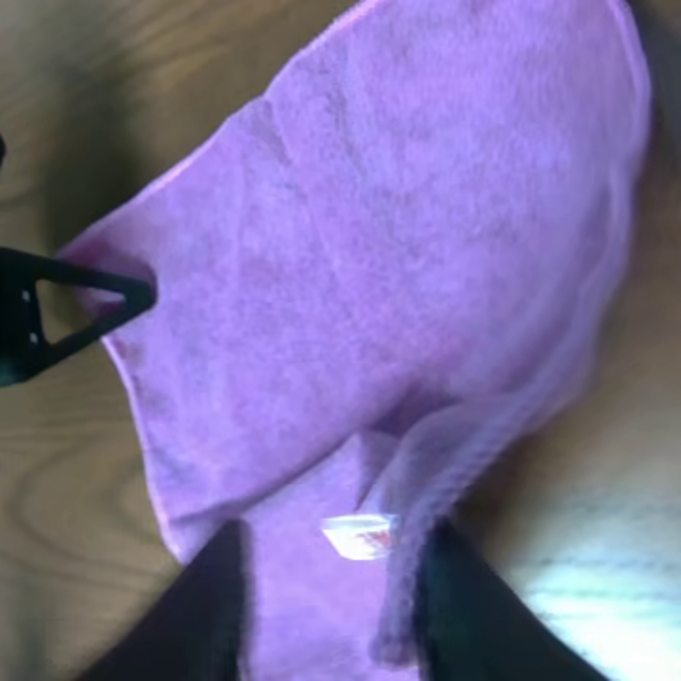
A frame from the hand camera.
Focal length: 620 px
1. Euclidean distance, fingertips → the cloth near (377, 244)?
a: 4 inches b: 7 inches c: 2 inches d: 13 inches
b
